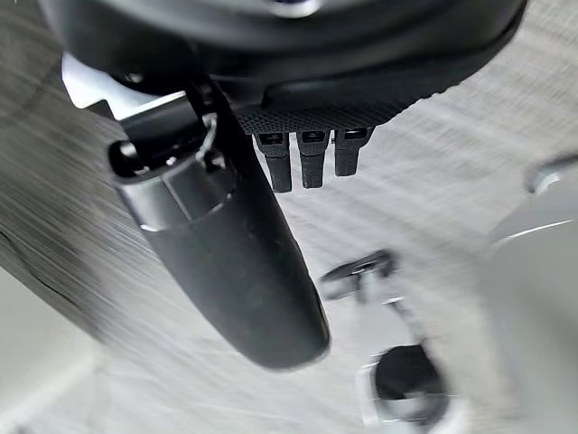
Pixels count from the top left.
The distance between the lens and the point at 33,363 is 0.99 m.
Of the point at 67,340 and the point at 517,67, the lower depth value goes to the point at 517,67.
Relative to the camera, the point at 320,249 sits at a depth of 0.66 m.
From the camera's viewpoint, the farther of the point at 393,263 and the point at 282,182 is the point at 393,263.
